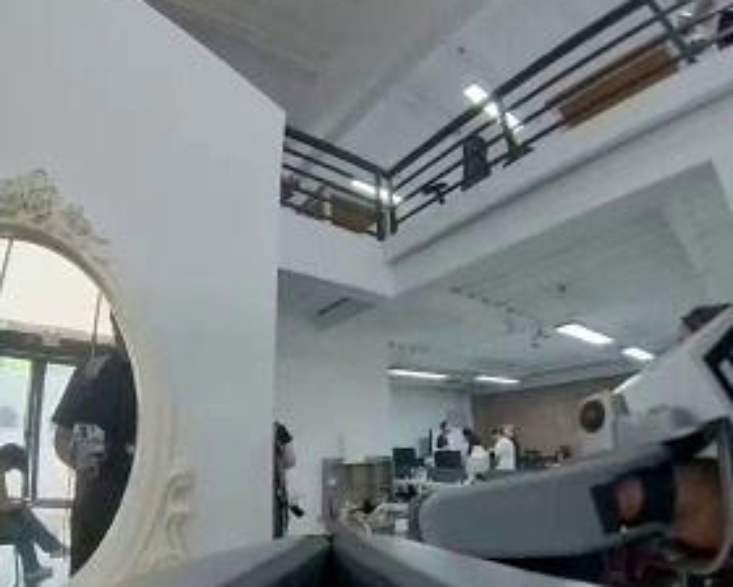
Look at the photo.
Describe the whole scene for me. It's an indoor office-like space with white walls and an upper level behind black railings. An ornate cream-framed mirror on the left reflects a person in dark clothes and someone seated. In the back, a few people stand near desks with monitors under ceiling lights, and a large grey and white piece of equipment is close by on the right.
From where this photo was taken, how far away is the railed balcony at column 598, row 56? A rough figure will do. 2.6 meters
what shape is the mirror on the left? Oval, with a rounded ornate frame
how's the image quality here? Soft and a bit blurry, low detail
